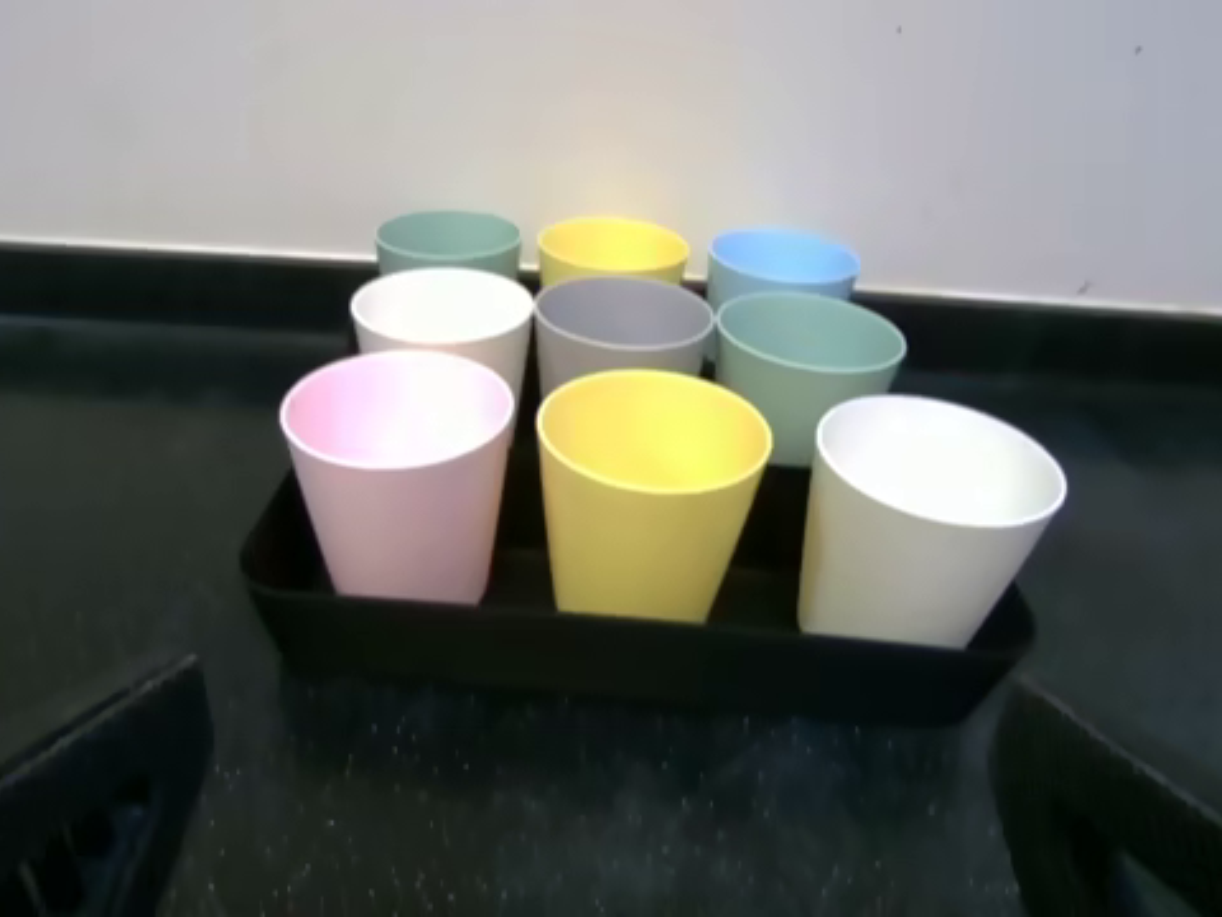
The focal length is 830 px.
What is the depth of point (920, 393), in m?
0.470
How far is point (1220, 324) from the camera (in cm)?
46.2
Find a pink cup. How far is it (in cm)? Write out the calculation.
Location: (398, 472)
Opposite edges: (294, 466), (502, 481)
Size in pixels = √((502 - 294)² + (481 - 466)²) = 209 px
Physical size ≈ 6.7 cm
Distance from the camera = focal length × physical size / size in pixels = 830 × 6.7 / 209 = 26.6 cm
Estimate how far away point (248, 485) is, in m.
0.378
